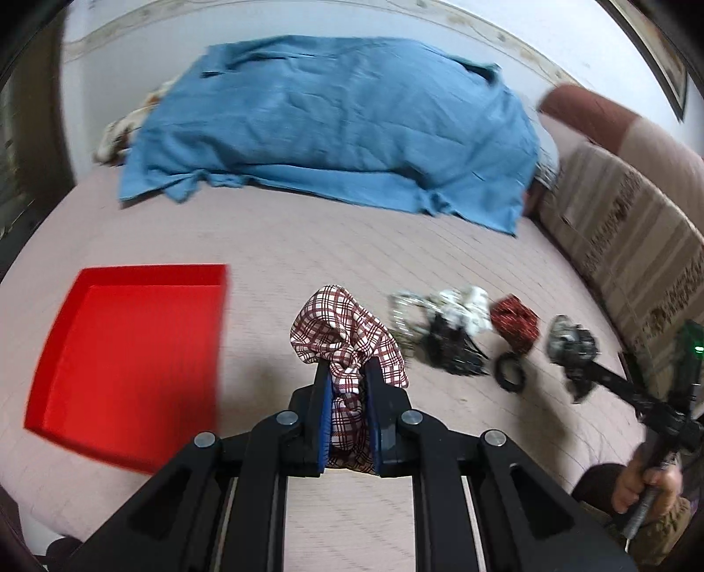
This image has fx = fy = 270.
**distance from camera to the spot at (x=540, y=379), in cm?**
29.8 centimetres or so.

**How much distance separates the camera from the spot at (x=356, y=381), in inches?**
Somewhere near 4.3 inches.

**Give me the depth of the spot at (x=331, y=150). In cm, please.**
That's 48.8 centimetres.

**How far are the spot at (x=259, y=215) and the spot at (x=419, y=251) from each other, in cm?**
They're about 27.9 centimetres apart.

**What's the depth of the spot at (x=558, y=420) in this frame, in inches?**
I'd say 10.0 inches.

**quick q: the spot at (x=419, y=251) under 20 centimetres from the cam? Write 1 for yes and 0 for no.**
0

